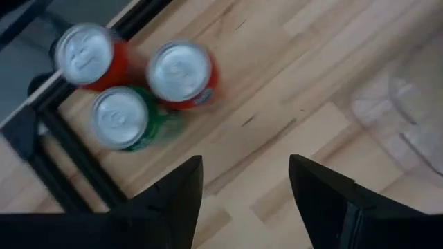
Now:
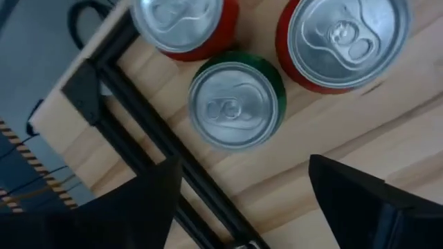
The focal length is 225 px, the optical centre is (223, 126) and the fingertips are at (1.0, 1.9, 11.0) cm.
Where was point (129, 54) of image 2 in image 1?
[67, 101]
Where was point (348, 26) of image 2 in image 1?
[181, 67]
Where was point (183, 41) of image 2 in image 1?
[91, 77]
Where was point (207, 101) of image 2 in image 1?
[103, 113]
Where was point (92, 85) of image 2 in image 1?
[30, 126]
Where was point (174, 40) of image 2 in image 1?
[85, 76]
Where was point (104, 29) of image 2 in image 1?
[48, 83]
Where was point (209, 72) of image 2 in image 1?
[105, 95]
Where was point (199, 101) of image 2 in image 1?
[98, 114]
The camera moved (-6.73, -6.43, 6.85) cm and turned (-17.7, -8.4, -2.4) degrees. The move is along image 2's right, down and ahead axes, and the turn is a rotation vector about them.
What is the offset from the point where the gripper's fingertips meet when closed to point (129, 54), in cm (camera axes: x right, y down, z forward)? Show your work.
Same point in image 1: (67, 101)
Lens distortion: small
Corrected for the turn = (67, 101) rotated by (17.7, 8.4, 2.4) degrees = (103, 25)
Shift in y = 25 - 54 = -29 px
Pixels from centre = 25 - 126 = -101 px
Depth = (focal length * move down - pixels from centre * move ahead) / shift = (225 * (-6.43) - (-101) * 6.85) / (-29) = (-1446.75 - (-691.85)) / (-29) = -754.9 / (-29) = 26.0 cm
Right of the camera = (x - centre x) * depth / focal length = (129 - 223) * 26.0 / 225 = -10.9 cm
Down from the camera = (y - centre y) * depth / focal length = (54 - 126) * 26.0 / 225 = -8.3 cm
From the fingertips = (right, down, depth) - fingertips = (-10.9, -8.3, 26.0) - (1.0, 1.9, 11.0) = (-11.9, -10.2, 15.0) cm
Between the fingers? no
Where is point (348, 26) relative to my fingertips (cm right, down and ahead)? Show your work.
Same point in image 1: (181, 67)
Lens distortion: small
Corrected for the turn = (181, 67) rotated by (17.7, 8.4, 2.4) degrees = (216, -16)
Shift in x = 216 - 348 = -132 px
Pixels from centre = 216 - 223 = -7 px
Depth = (focal length * move right - pixels from centre * move ahead) / shift = (225 * (-6.73) - (-7) * 6.85) / (-132) = (-1514.25 - (-47.95)) / (-132) = -1466.3 / (-132) = 11.1 cm
Right of the camera = (x - centre x) * depth / focal length = (348 - 223) * 11.1 / 225 = 6.2 cm
Down from the camera = (y - centre y) * depth / focal length = (26 - 126) * 11.1 / 225 = -4.9 cm
From the fingertips = (right, down, depth) - fingertips = (6.2, -4.9, 11.1) - (1.0, 1.9, 11.0) = (5.2, -6.8, 0.1) cm
Between the fingers? no
